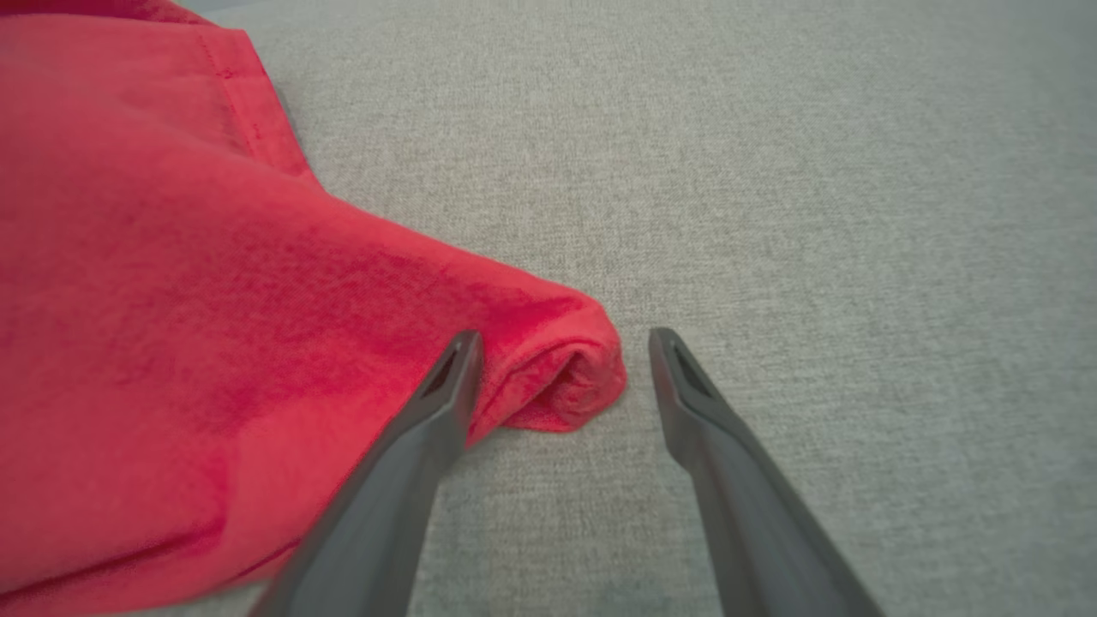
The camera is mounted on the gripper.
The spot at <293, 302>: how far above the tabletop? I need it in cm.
2.2 centimetres.

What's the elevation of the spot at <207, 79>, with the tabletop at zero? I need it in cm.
2.1 centimetres.

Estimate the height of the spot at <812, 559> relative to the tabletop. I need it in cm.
4.3 centimetres.

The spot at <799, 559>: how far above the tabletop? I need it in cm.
4.2 centimetres.

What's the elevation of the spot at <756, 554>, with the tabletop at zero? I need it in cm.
3.9 centimetres.

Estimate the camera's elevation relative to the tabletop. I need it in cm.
10.8 centimetres.

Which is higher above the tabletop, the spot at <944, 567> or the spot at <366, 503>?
The spot at <366, 503>.

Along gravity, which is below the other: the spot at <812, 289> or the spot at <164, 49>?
The spot at <812, 289>.

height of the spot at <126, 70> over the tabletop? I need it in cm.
3.3 centimetres.

